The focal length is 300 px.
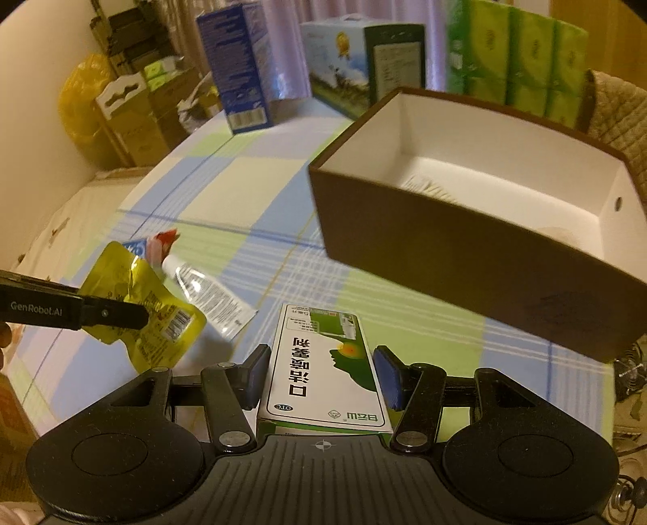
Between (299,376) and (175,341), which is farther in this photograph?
(175,341)

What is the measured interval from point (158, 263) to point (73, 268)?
0.248 m

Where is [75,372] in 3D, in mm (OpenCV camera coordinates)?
(-320, 120, 282)

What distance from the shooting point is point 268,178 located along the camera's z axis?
0.453 m

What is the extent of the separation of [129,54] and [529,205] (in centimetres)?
203.9

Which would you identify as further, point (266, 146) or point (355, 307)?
point (266, 146)

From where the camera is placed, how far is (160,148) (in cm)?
108.8

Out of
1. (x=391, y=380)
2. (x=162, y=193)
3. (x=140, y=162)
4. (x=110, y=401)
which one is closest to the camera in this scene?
(x=110, y=401)

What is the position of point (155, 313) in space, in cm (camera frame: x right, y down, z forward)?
(-13.6, 2.7, 22.0)

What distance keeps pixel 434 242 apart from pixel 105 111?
1.587 m

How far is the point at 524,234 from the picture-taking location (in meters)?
0.171

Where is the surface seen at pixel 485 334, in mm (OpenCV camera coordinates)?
(153, 51, 253)

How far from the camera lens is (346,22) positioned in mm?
405

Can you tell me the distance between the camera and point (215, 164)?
20.24 inches

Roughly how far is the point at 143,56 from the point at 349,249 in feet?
6.469

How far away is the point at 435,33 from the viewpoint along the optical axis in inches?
15.55

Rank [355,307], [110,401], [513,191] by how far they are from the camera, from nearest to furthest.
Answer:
[110,401] → [355,307] → [513,191]

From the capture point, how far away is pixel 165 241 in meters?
0.389

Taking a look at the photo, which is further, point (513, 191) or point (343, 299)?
point (513, 191)

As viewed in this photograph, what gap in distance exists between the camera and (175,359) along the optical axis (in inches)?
9.04

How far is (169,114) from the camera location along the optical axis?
102.2cm

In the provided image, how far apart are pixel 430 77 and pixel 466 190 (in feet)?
0.916

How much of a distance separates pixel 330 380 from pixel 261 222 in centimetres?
31.2
